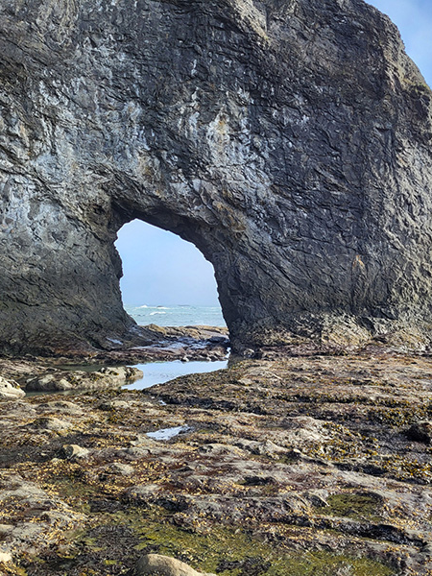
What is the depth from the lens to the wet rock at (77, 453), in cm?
623.9
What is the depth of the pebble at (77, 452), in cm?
623.9
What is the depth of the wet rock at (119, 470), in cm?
552.2
